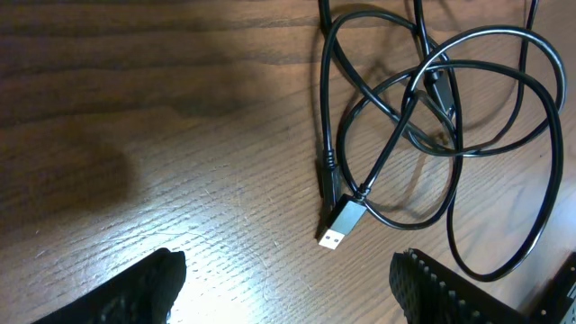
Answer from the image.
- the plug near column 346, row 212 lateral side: right
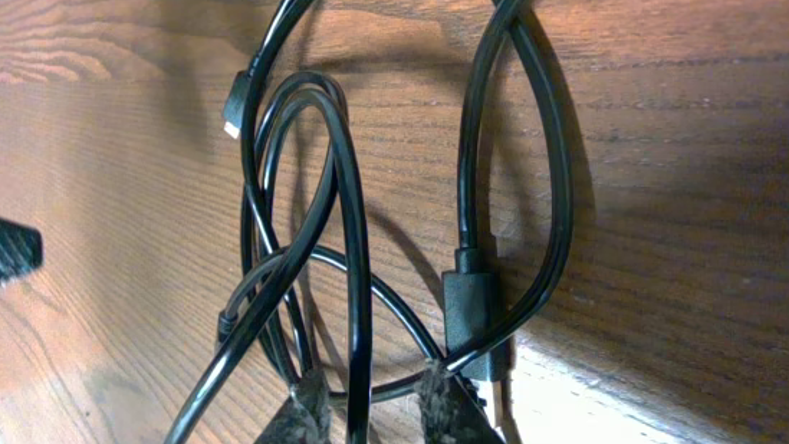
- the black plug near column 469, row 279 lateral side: right
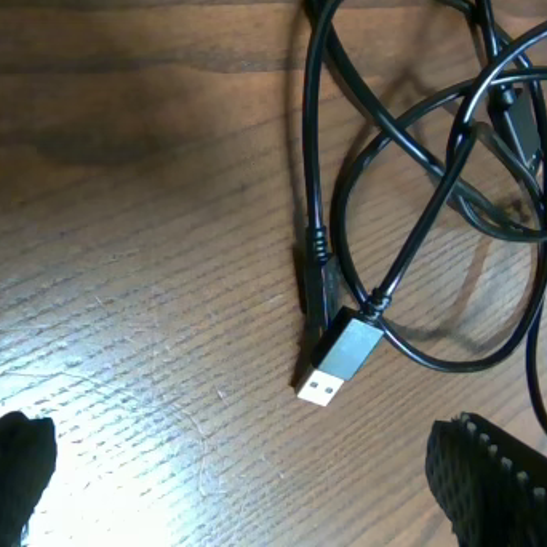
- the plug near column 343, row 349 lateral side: right
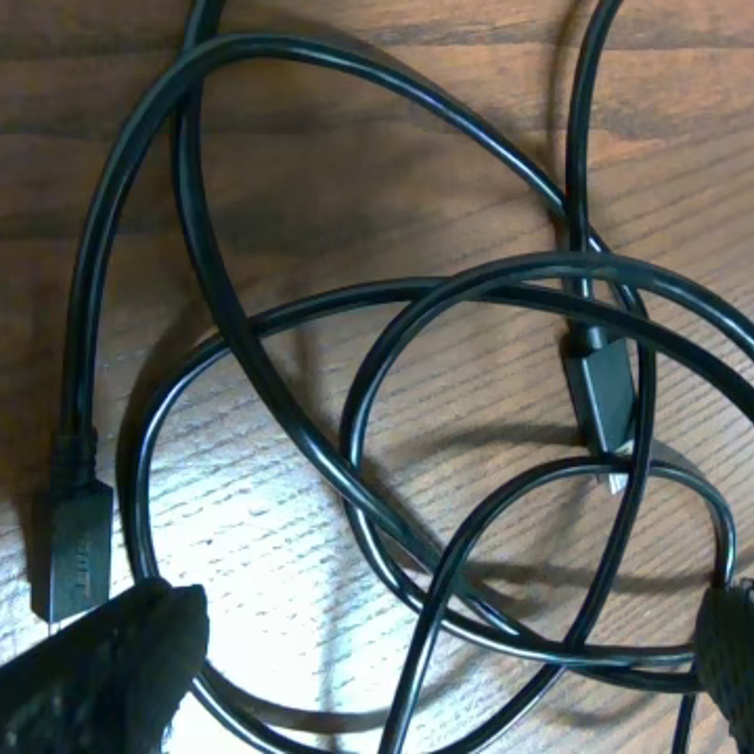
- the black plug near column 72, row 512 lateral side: left
